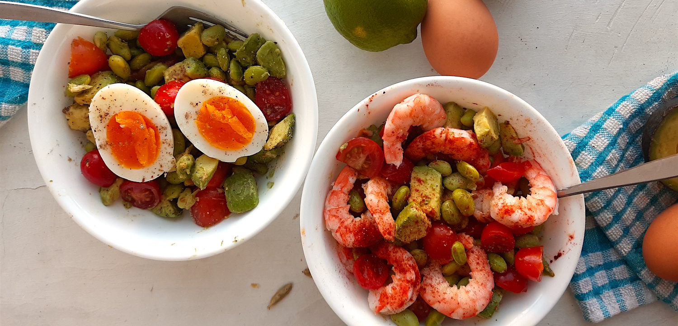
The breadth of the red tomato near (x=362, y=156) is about 1 inch.
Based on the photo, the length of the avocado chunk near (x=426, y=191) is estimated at 1 inch.
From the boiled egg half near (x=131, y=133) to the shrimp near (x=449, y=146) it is 7 inches.
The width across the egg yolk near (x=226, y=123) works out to 1 inch.
